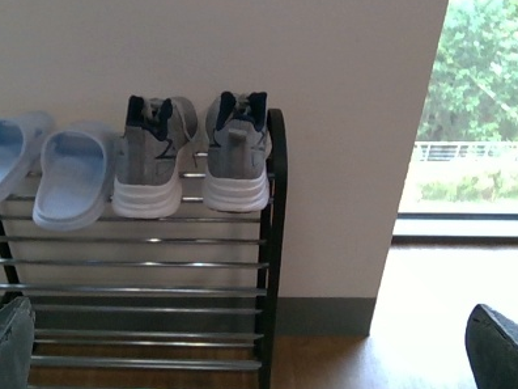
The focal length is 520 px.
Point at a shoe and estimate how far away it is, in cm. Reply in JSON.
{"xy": [160, 129], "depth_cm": 60.5}
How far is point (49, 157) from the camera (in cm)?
66.2
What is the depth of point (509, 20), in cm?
112.4
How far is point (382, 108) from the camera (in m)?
0.739
